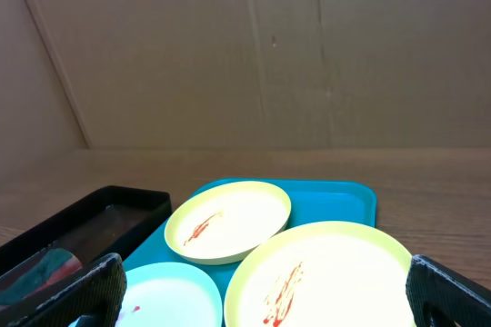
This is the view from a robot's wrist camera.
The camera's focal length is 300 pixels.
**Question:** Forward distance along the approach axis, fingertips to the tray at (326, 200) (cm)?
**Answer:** approx. 31.3 centimetres

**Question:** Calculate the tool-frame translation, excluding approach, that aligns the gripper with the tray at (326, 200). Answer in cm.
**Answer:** 9.2 centimetres right / 16.7 centimetres down

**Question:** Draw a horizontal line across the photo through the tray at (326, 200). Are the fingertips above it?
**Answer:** no

